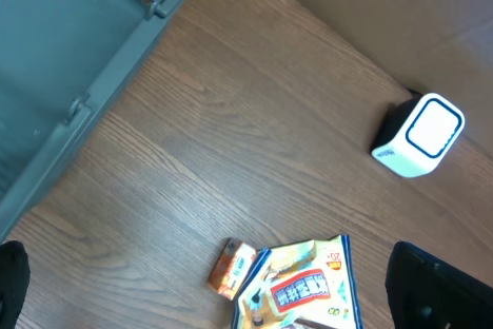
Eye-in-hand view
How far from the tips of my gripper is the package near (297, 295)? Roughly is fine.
45 centimetres.
